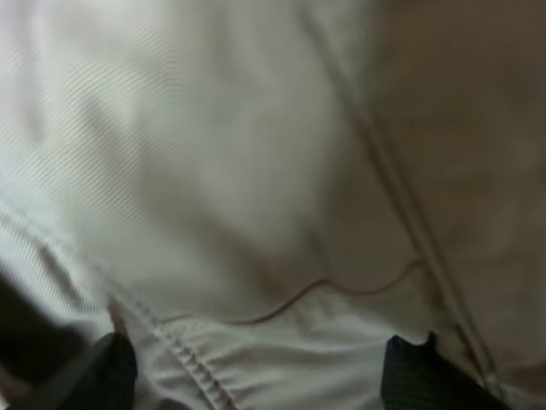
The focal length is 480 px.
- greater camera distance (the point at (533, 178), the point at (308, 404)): The point at (308, 404)
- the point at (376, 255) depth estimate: 9.9 cm
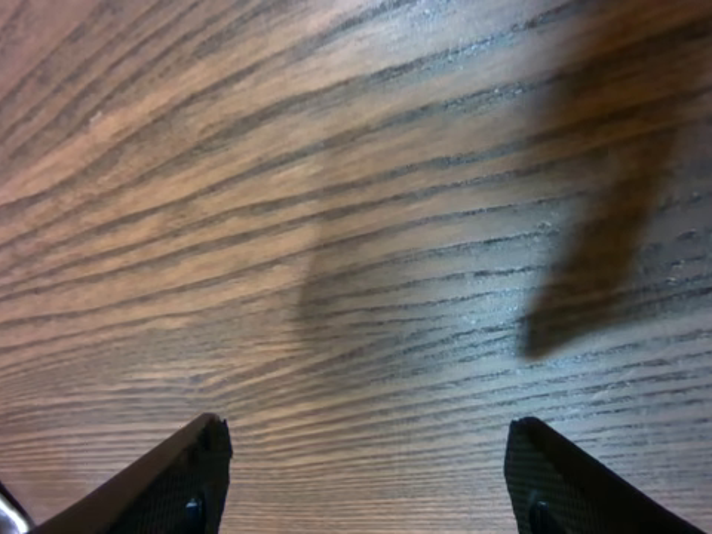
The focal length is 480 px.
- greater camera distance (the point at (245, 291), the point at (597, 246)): The point at (245, 291)
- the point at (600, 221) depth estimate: 8.5 cm
